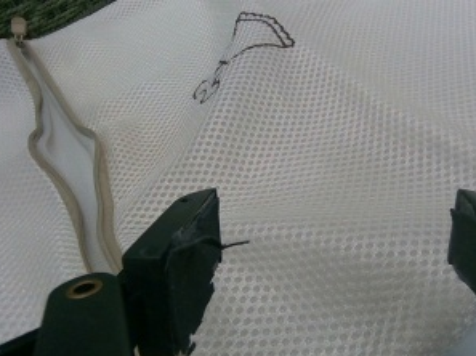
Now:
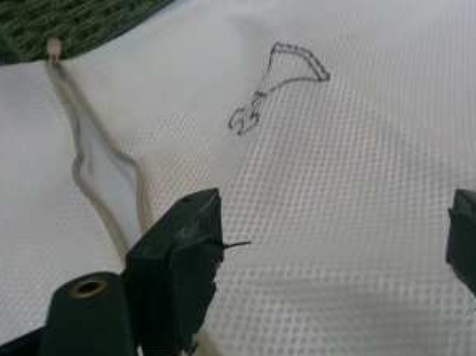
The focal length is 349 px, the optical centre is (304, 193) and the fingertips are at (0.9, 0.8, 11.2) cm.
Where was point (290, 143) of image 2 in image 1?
[251, 108]
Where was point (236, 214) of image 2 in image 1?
[193, 178]
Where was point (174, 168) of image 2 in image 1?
[135, 139]
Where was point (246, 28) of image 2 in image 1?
[214, 2]
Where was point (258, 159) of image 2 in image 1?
[217, 124]
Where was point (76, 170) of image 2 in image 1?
[33, 145]
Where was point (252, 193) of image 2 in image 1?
[210, 158]
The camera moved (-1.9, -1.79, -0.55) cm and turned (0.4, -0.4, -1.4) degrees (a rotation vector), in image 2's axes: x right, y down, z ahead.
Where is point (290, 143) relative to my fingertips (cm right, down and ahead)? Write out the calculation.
In image 1: (251, 108)
Lens distortion: small
With the camera's turn undone = (251, 108) rotated by (-0.4, 0.4, 1.4) degrees = (256, 109)
Shift in x = 256 − 290 = -34 px
Pixels from centre = 256 − 304 = -48 px
Depth = (focal length × move right − pixels from centre × move ahead) ÷ shift = (349 × (-1.9) − (-48) × (-0.55)) ÷ (-34) = (-663.1 − 26.4) ÷ (-34) = -689.5 ÷ (-34) = 20.3 cm
Right of the camera = (x − centre x) × depth ÷ focal length = (290 − 304) × 20.3 ÷ 349 = -0.8 cm
Down from the camera = (y − centre y) × depth ÷ focal length = (143 − 193) × 20.3 ÷ 349 = -2.9 cm
Offset = (right, down, depth) − fingertips = (-0.8, -2.9, 20.3) − (0.9, 0.8, 11.2) = (-1.7, -3.7, 9.1) cm
Is that point where the fingertips would close? no
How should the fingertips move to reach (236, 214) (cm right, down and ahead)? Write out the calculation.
In image 1: (193, 178)
Lens distortion: small
With the camera's turn undone = (193, 178) rotated by (-0.4, 0.4, 1.4) degrees = (196, 178)
Shift in x = 196 − 236 = -40 px
Pixels from centre = 196 − 304 = -108 px
Depth = (focal length × move right − pixels from centre × move ahead) ÷ shift = (349 × (-1.9) − (-108) × (-0.55)) ÷ (-40) = (-663.1 − 59.4) ÷ (-40) = -722.5 ÷ (-40) = 18.1 cm
Right of the camera = (x − centre x) × depth ÷ focal length = (236 − 304) × 18.1 ÷ 349 = -3.5 cm
Down from the camera = (y − centre y) × depth ÷ focal length = (214 − 193) × 18.1 ÷ 349 = 1.1 cm
Offset = (right, down, depth) − fingertips = (-3.5, 1.1, 18.1) − (0.9, 0.8, 11.2) = (-4.4, 0.3, 6.9) cm
Is that point where the fingertips would close? no
